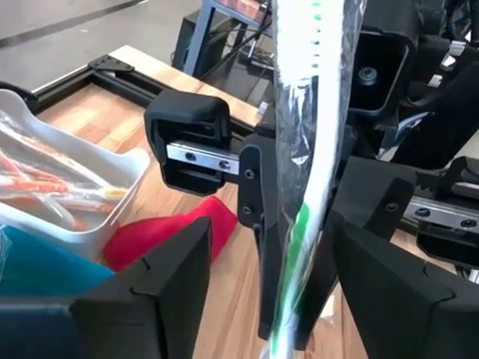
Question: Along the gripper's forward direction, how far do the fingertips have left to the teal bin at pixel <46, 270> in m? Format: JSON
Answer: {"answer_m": 0.149}

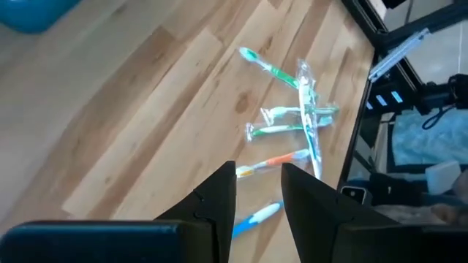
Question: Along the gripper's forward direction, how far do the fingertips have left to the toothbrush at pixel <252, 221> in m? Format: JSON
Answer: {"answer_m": 0.168}

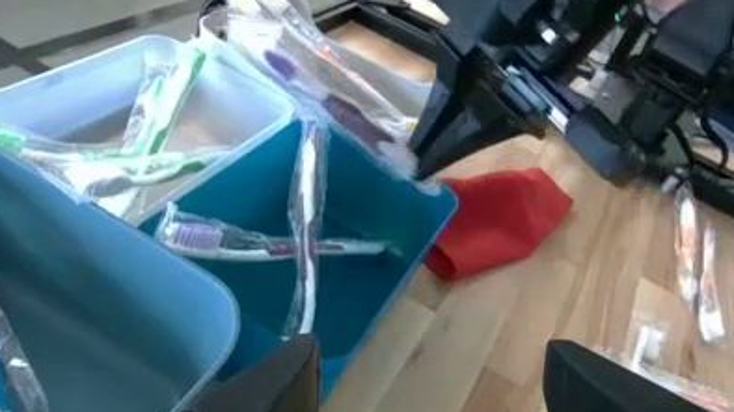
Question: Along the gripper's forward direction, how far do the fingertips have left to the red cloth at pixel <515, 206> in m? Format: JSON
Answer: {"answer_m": 0.383}

